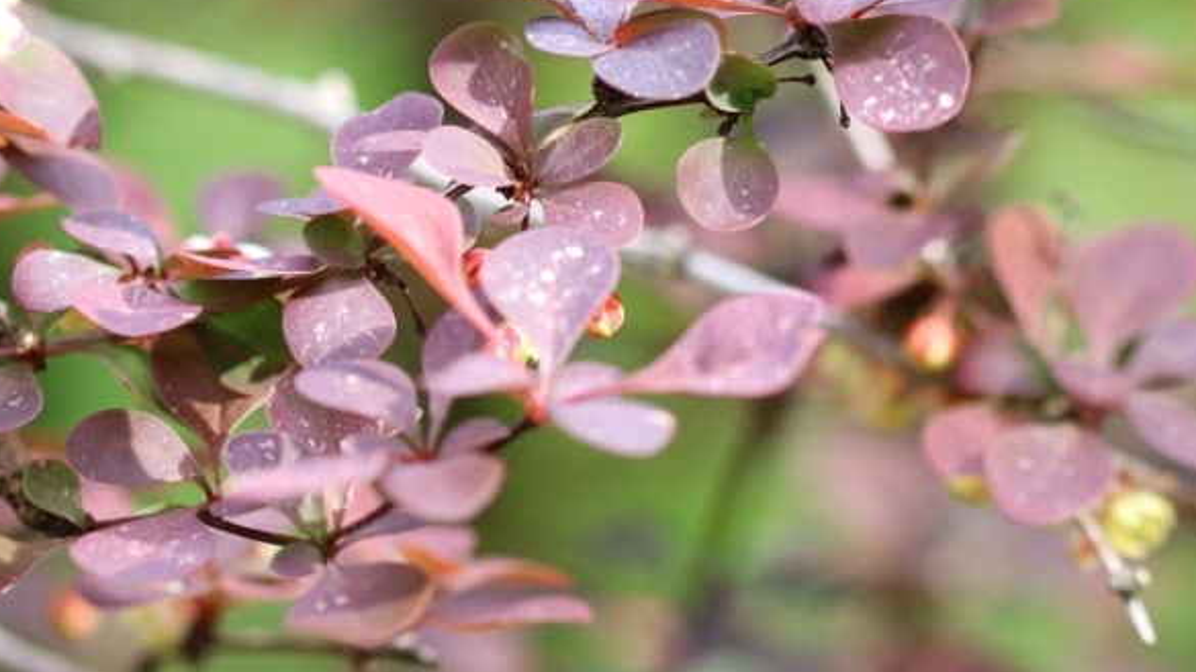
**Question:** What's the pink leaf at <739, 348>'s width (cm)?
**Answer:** 0.9 centimetres

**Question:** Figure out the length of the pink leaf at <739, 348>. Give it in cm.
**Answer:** 1.8 centimetres

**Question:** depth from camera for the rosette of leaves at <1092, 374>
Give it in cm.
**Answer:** 28.5 centimetres

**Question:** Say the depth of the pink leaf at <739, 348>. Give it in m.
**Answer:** 0.227 metres

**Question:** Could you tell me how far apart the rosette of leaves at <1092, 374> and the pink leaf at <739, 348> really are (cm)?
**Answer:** 7.0 centimetres

